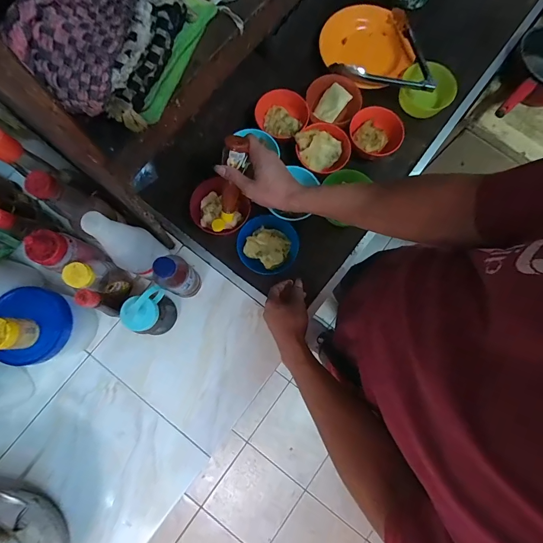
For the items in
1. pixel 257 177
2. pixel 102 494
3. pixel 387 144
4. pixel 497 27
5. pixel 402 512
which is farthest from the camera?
pixel 497 27

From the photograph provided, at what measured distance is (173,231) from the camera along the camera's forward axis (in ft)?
2.163

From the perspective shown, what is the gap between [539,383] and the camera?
193 mm

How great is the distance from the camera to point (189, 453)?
1.895 feet

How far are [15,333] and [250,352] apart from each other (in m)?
0.375

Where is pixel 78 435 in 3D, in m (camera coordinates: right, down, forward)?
(-0.355, 0.300, 0.579)

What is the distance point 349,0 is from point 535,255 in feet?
2.907

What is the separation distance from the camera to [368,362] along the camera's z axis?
0.418 meters

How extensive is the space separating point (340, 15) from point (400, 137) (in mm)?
331

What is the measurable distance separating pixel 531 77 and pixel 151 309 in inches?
37.29

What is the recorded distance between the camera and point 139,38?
13.07 inches

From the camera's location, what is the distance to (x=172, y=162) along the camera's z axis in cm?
68.8

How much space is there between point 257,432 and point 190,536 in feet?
1.504

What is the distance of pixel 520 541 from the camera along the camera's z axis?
0.587ft

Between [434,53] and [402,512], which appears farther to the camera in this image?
[434,53]

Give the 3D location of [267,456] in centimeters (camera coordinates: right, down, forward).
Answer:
(-1.7, 76.0, 129.7)

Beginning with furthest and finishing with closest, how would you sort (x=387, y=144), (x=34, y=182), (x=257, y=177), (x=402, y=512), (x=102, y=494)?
1. (x=387, y=144)
2. (x=102, y=494)
3. (x=257, y=177)
4. (x=34, y=182)
5. (x=402, y=512)

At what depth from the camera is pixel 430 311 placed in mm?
331

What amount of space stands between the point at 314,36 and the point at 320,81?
255mm

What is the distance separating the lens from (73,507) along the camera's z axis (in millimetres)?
553

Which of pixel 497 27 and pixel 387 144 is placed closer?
pixel 387 144

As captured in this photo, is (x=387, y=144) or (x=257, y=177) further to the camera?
(x=387, y=144)

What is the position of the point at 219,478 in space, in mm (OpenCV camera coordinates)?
(-212, 840, 1283)
